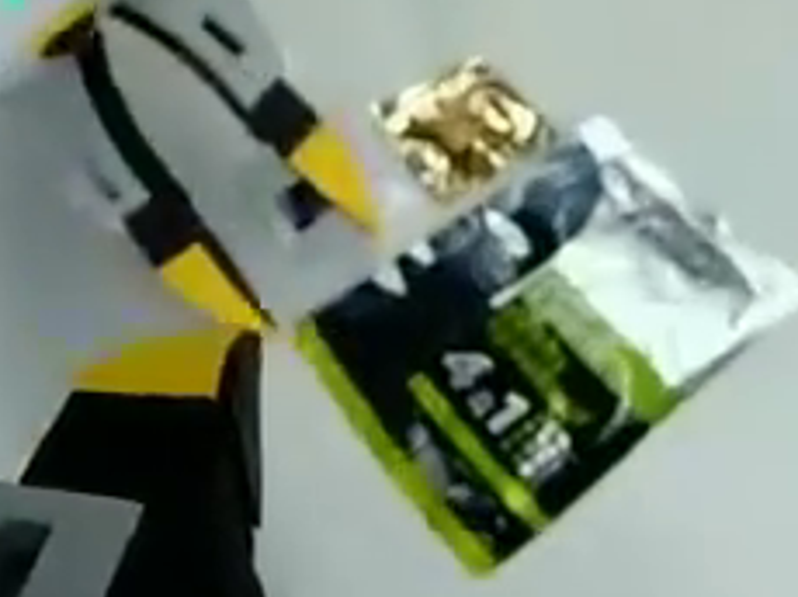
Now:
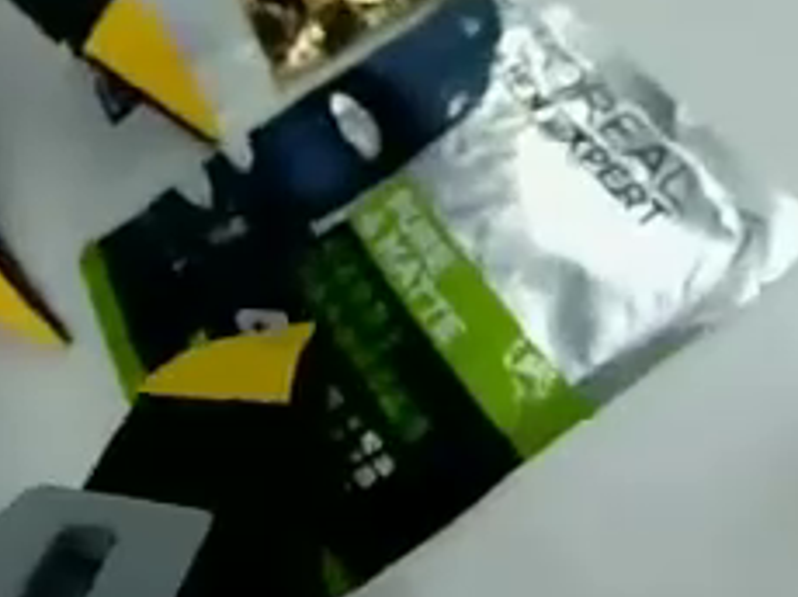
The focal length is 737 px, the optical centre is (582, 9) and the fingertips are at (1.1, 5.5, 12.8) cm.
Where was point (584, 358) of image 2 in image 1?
[678, 369]
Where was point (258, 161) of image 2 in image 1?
[438, 259]
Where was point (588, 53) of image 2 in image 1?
[658, 186]
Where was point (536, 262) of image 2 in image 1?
[644, 314]
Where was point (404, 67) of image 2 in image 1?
[535, 198]
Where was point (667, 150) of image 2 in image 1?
[713, 246]
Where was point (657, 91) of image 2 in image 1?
[704, 211]
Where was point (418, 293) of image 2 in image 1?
[576, 335]
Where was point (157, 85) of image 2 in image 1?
[343, 196]
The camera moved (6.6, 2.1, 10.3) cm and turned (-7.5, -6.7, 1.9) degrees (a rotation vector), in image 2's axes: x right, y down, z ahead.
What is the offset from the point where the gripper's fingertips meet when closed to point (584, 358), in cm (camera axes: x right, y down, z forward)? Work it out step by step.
Same point in image 1: (678, 369)
Lens distortion: too large to triangulate
Depth by eye: about 14.2 cm
Right of the camera: about 0.0 cm
Down from the camera: about 7.3 cm
From the fingertips = (right, down, depth) - fingertips = (0.0, 7.3, 14.2) - (1.1, 5.5, 12.8) = (-1.1, 1.8, 1.4) cm
Between the fingers? maybe
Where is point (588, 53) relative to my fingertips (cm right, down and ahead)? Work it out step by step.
Same point in image 1: (658, 186)
Lens distortion: small
Corrected for the turn = (658, 186) rotated by (7.5, 6.7, -1.9) degrees = (748, 85)
Disparity in x = 748 - 588 = 160 px
Pixels from centre = 748 - 582 = 166 px
Depth = (focal length * move right - pixels from centre * move ahead) / disparity = (737 * 6.6 - 166 * 10.3) / 160 = (4864.2 - 1709.8) / 160 = 3154.4 / 160 = 19.7 cm
Right of the camera = (x - centre x) * depth / focal length = (588 - 582) * 19.7 / 737 = 0.2 cm
Down from the camera = (y - centre y) * depth / focal length = (53 - 9) * 19.7 / 737 = 1.2 cm
From the fingertips = (right, down, depth) - fingertips = (0.2, 1.2, 19.7) - (1.1, 5.5, 12.8) = (-0.9, -4.3, 6.9) cm
Between the fingers? no
